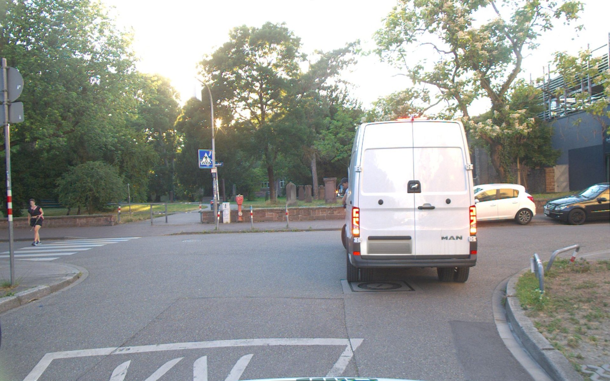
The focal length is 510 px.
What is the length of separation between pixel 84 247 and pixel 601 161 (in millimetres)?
29836

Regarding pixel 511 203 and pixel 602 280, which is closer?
pixel 602 280

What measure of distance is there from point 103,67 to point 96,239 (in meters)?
9.95

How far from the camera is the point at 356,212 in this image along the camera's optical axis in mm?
7727

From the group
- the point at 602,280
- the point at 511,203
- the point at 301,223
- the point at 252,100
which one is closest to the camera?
the point at 602,280

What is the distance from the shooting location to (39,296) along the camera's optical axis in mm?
8415

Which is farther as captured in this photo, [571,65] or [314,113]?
[314,113]

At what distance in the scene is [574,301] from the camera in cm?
650

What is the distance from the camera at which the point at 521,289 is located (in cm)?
723

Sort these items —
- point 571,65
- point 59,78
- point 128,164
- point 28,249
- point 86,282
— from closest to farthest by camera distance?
point 86,282, point 28,249, point 571,65, point 59,78, point 128,164

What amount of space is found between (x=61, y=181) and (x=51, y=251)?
38.6ft

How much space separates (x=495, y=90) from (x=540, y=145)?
1233cm

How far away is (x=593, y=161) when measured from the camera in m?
32.9

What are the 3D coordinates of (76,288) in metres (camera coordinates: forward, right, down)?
(9.35, -4.26, 1.76)

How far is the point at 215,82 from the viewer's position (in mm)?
39140

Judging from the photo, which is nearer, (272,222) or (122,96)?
(272,222)

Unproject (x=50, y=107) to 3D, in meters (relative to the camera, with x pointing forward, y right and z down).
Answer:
(27.38, -13.84, -4.06)

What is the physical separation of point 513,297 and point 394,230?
6.14ft

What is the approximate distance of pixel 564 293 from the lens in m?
7.01

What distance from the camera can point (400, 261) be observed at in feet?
25.2

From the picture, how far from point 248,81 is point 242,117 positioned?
3.00 meters

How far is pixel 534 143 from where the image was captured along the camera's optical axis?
104 feet

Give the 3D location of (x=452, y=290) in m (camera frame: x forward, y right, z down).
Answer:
(7.90, 2.20, 1.51)
